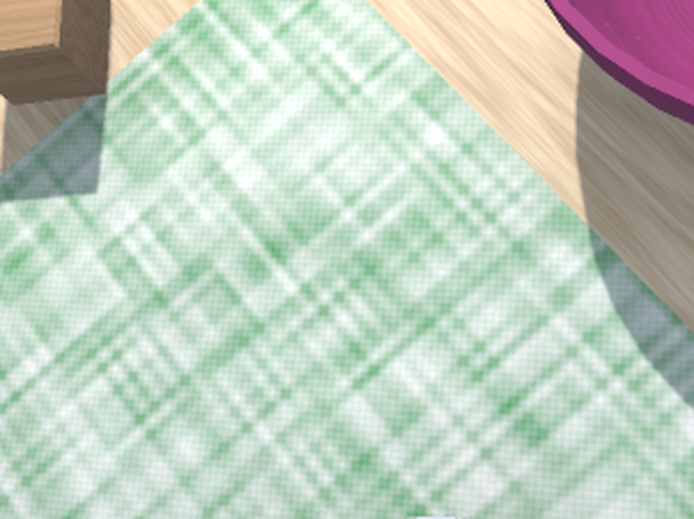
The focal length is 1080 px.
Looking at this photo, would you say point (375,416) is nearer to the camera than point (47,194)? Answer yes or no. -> Yes.
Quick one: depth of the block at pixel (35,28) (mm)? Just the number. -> 290
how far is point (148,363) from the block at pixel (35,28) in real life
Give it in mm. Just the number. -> 94
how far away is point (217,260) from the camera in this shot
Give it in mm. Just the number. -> 291
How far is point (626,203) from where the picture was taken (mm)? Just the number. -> 268
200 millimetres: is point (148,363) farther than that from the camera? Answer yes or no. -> Yes.
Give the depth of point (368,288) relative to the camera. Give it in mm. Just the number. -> 278
